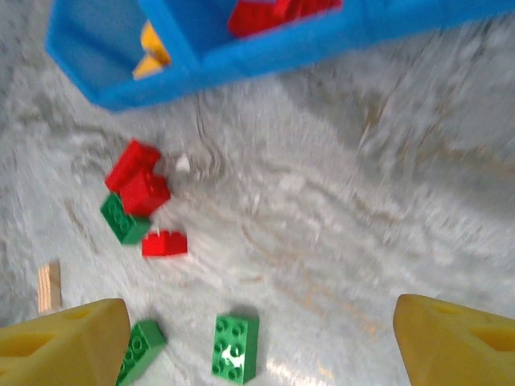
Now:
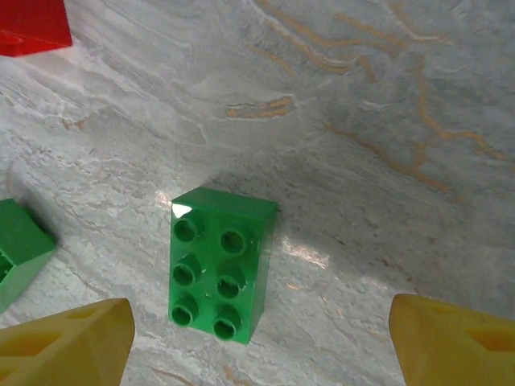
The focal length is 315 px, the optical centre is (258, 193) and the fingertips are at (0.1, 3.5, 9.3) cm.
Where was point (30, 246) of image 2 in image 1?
[156, 340]
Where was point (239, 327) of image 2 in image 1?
[238, 374]
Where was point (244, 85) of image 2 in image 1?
[246, 270]
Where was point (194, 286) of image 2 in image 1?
[221, 354]
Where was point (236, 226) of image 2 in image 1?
[237, 324]
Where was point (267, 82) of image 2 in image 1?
[254, 268]
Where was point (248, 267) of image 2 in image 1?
[242, 343]
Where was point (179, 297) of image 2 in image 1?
[215, 361]
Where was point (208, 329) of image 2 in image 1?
[226, 376]
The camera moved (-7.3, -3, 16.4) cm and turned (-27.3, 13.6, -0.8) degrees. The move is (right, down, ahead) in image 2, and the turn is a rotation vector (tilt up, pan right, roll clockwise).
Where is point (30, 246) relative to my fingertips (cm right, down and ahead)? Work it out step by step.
In image 1: (156, 340)
Lens distortion: small
Corrected for the turn = (156, 340) rotated by (27.3, -13.6, 0.8) degrees = (78, 184)
Disparity in y = 184 − 246 = -62 px
Pixels from centre = 184 − 193 = -9 px
Depth = (focal length × move down − pixels from centre × move ahead) / disparity = (315 × (-3) − (-9) × 16.4) / (-62) = (-945 − (-147.6)) / (-62) = -797.4 / (-62) = 12.9 cm
Right of the camera ≈ -9.5 cm
Down from the camera ≈ 2.2 cm
Offset = (right, down, depth) − fingertips = (-9.5, 2.2, 12.9) − (0.1, 3.5, 9.3) = (-9.6, -1.3, 3.6) cm
Between the fingers? no
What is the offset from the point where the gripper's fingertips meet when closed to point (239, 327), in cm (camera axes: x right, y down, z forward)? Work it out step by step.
In image 1: (238, 374)
Lens distortion: small
Corrected for the turn = (238, 374) rotated by (27.3, -13.6, 0.8) degrees = (166, 209)
Disparity in y = 209 − 327 = -118 px
Pixels from centre = 209 − 193 = 16 px
Depth = (focal length × move down − pixels from centre × move ahead) / disparity = (315 × (-3) − 16 × 16.4) / (-118) = (-945 − 262.4) / (-118) = -1207.4 / (-118) = 10.2 cm
Right of the camera = (x − centre x) × depth / focal length = (239 − 258) × 10.2 / 315 = -0.6 cm
Down from the camera = (y − centre y) × depth / focal length = (327 − 193) × 10.2 / 315 = 4.3 cm
Offset = (right, down, depth) − fingertips = (-0.6, 4.3, 10.2) − (0.1, 3.5, 9.3) = (-0.7, 0.8, 0.9) cm
Between the fingers? maybe
